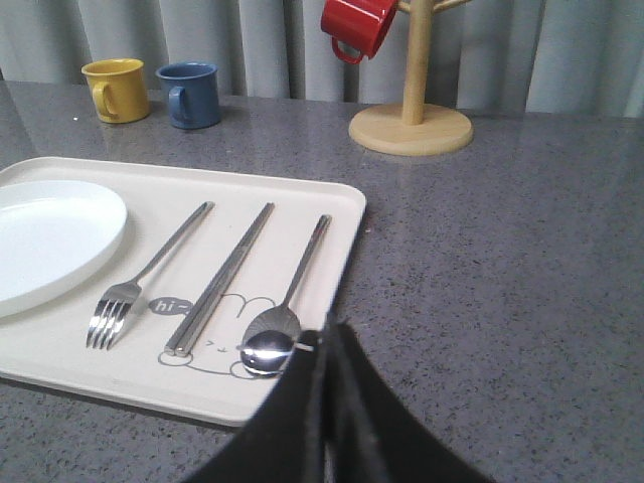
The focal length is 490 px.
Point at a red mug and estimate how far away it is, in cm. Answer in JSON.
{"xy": [358, 24], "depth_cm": 52.9}
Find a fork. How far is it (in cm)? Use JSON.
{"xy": [117, 301], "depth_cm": 33.2}
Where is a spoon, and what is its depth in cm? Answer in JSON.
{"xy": [269, 337], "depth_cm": 30.8}
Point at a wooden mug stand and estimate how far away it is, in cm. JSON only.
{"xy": [413, 128], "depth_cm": 59.1}
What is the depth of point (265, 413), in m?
0.078
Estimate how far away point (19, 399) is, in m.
0.286
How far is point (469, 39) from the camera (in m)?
0.639
